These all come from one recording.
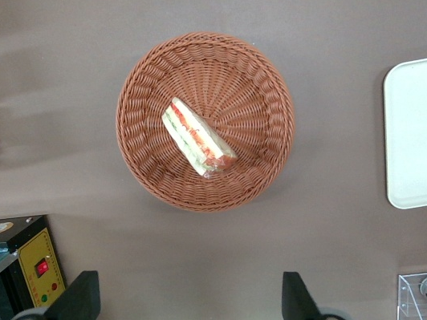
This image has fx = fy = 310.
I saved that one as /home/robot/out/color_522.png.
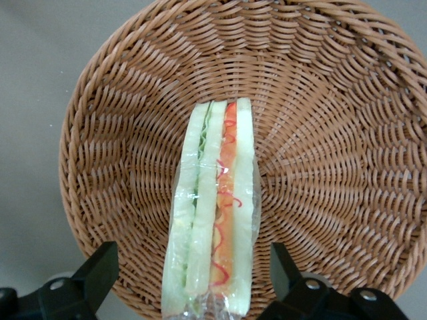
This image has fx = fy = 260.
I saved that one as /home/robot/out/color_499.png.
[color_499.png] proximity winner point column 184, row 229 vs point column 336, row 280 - Point column 184, row 229.
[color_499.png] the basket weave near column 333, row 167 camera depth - 8.7 inches.
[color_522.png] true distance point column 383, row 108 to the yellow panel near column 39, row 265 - 27.0 inches.
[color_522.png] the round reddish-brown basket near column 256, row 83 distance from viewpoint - 20.8 inches.
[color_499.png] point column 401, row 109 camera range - 7.0 inches.
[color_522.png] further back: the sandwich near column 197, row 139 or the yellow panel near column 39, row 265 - The yellow panel.
